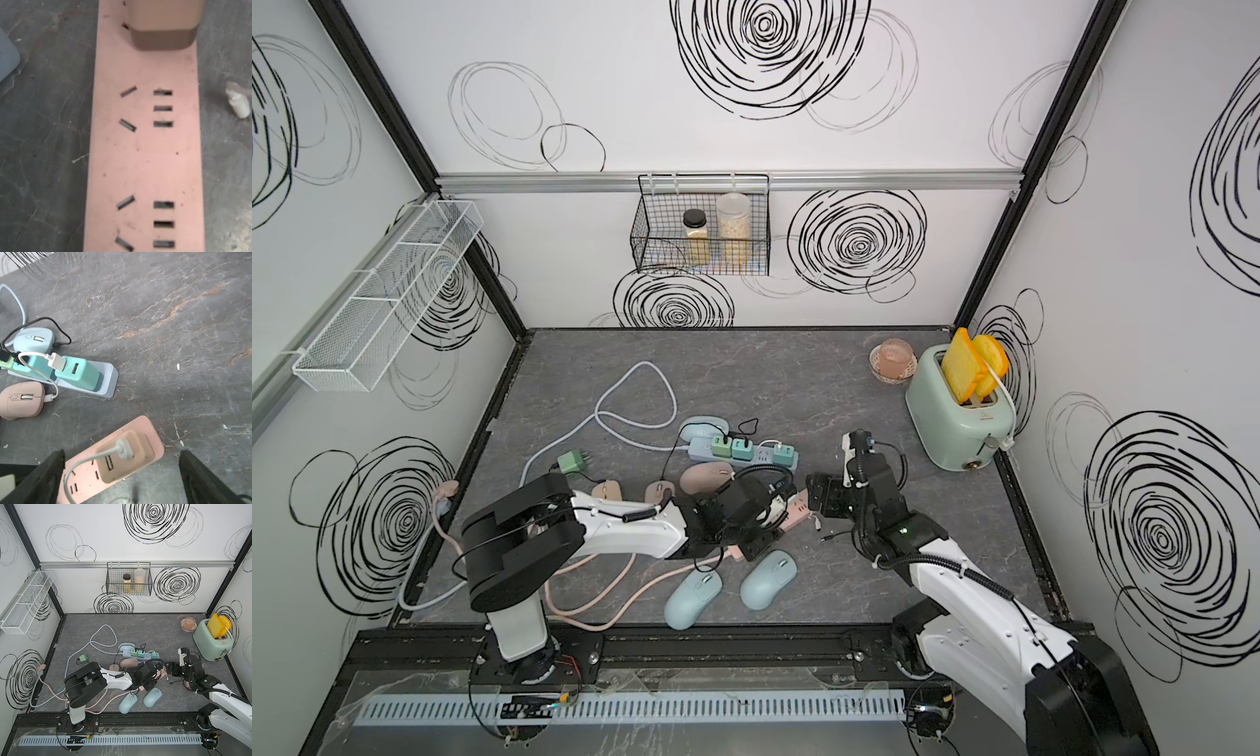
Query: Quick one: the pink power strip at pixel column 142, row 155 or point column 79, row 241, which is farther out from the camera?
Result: It's point column 79, row 241.
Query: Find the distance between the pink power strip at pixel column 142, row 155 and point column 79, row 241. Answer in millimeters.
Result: Just about 55 mm.
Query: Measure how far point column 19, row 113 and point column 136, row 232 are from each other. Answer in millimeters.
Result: It's about 89 mm.
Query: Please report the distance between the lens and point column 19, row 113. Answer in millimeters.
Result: Roughly 126 mm.
